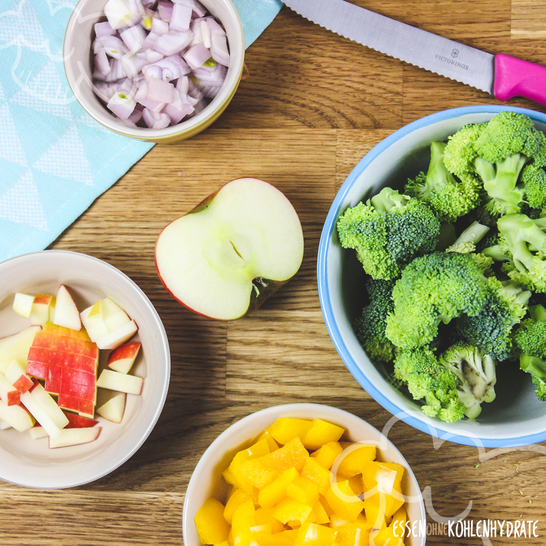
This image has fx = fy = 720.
A gripper closing on the broccoli floret near column 388, row 233 needs an opening of about 1.8 inches.
The object referred to as the chopped yellow bell pepper piece near column 321, row 434 is roughly 0.9 inches long.
The broccoli floret near column 388, row 233 sits 13.3 inches from the camera.
The chopped yellow bell pepper piece near column 321, row 434 measures 0.5 inches across.
The halved apple near column 231, row 249 has a width of 3.0 inches.
The straight-line distance between the halved apple near column 231, row 249 and the chopped apple piece near column 44, row 409 is 5.1 inches.
